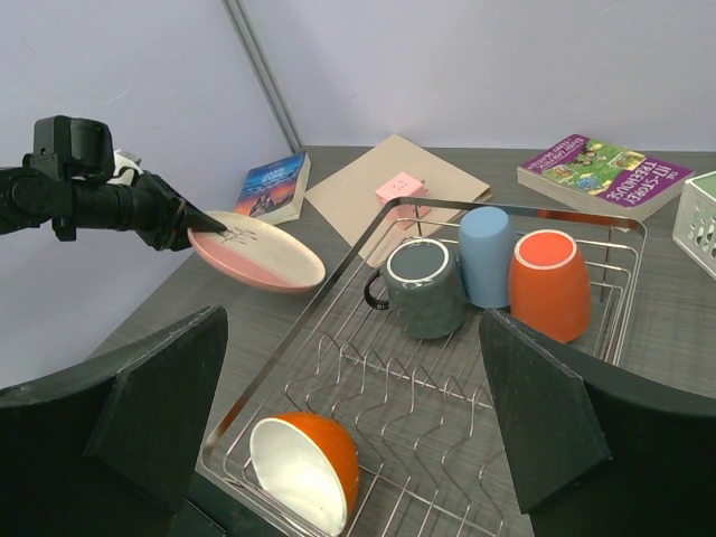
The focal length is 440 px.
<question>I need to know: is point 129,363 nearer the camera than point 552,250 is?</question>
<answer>Yes.</answer>
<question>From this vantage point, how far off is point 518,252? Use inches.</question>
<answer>17.1 inches.</answer>
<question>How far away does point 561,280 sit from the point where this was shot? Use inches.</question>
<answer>16.2 inches.</answer>
